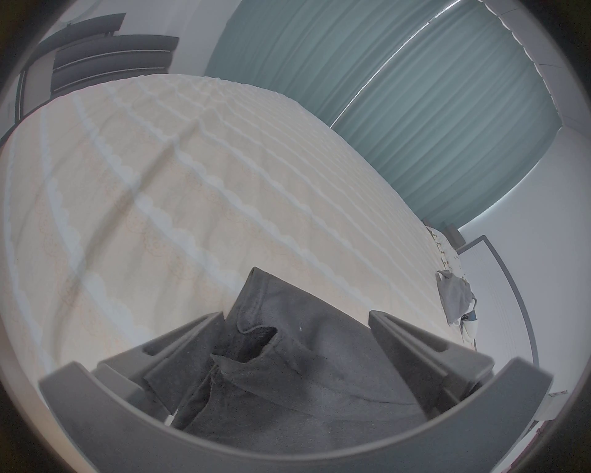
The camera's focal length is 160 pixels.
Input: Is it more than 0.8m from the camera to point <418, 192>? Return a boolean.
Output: true
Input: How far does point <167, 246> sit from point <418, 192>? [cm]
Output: Just about 184.4cm.
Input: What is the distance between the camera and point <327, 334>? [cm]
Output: Looks like 13.9cm.
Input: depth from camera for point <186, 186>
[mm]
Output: Around 146mm.
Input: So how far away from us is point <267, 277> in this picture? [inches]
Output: Looks like 5.6in.
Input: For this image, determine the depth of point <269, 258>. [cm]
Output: 16.2cm or so.
